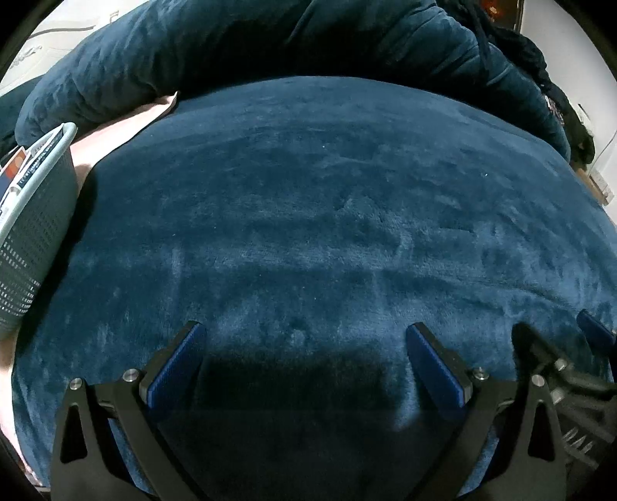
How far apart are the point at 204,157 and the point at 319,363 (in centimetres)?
16.5

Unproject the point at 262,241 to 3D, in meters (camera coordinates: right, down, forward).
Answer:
(-0.022, -0.007, 0.113)

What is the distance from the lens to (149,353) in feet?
0.264

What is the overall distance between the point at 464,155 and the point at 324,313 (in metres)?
0.226

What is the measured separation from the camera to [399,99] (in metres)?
0.300

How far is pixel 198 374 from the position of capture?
0.081 meters

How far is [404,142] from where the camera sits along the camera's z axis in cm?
18.8

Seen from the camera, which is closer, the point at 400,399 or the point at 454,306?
the point at 400,399

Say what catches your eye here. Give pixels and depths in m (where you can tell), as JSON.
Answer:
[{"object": "grey mesh basket", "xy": [35, 231]}, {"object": "pink cloth", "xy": [127, 123], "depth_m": 0.277}]

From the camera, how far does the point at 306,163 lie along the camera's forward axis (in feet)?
0.500

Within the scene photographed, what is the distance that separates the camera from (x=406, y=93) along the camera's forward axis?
0.337 metres

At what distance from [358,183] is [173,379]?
5.46 inches

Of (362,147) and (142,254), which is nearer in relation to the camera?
(142,254)

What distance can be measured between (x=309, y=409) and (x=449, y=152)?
241mm

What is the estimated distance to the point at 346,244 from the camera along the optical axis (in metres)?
0.112

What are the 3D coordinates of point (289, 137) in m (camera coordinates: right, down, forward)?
(-0.016, -0.100, 0.181)

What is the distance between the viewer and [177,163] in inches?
6.28
